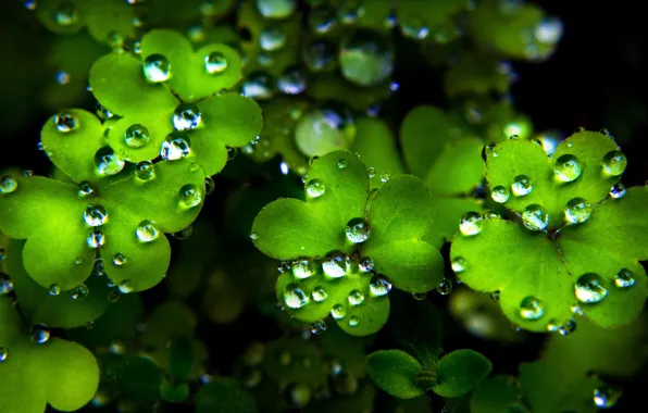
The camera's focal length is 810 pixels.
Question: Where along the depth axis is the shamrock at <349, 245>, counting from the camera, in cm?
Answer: 6.5 centimeters.

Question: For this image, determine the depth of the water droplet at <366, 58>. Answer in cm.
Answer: 8.3 centimeters.

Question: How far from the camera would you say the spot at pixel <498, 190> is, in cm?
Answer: 6.5 centimeters.

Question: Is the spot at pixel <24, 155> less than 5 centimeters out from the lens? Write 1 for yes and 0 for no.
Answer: 0

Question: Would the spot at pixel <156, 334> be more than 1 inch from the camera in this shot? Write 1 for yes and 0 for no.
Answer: 1

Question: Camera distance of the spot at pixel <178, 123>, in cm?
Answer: 6.9 centimeters.

